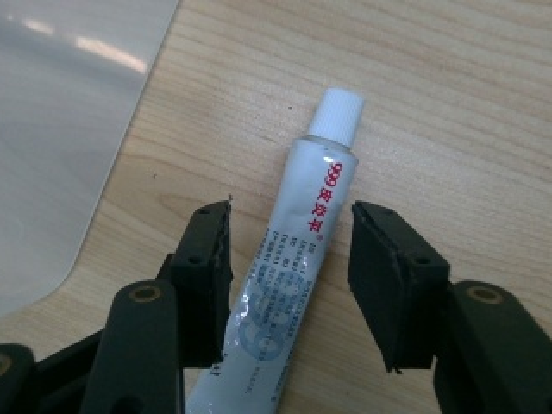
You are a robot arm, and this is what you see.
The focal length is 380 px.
Along the viewing direction, how far away is the ribbed cap seen at <337, 112>? In inches, please. Answer: 4.6
What is the depth value of pixel <9, 299>? In inches, please. Answer: 5.4
Give me the range from the camera to pixel <90, 164>. In inches, please. Answer: 5.3
Please tell me the depth of pixel <28, 199> as seen from the camera. In inches, please. Answer: 5.3
